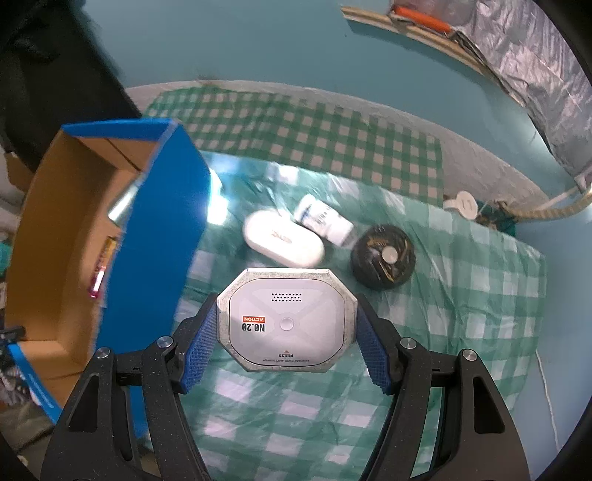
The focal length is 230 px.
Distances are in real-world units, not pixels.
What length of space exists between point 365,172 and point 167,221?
0.587 meters

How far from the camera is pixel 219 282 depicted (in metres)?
0.211

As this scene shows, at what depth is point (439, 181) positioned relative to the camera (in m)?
0.575

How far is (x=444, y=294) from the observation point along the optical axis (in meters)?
0.195

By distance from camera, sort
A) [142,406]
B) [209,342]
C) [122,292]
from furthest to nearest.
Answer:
[142,406] → [122,292] → [209,342]

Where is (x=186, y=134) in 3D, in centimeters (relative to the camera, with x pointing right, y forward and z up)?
(-7.2, 14.0, 7.5)

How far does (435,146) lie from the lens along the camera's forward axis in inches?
23.77

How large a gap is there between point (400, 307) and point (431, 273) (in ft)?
0.165

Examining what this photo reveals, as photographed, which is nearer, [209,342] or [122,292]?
[209,342]

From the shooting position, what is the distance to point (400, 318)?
0.194m

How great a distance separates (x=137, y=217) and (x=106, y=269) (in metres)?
0.170

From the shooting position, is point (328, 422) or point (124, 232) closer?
point (124, 232)

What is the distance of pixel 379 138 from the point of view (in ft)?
2.070

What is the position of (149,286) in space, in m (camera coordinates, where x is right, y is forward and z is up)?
(-0.103, 0.147, -0.035)

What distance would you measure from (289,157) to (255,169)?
1.371 feet

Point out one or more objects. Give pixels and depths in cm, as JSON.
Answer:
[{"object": "small white disc", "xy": [463, 200], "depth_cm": 68.8}, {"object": "round black fan", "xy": [383, 255], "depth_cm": 18.3}, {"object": "white oval case", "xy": [283, 244], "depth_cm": 19.1}]

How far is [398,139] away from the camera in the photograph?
2.048 ft

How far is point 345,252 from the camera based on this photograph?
0.213 metres
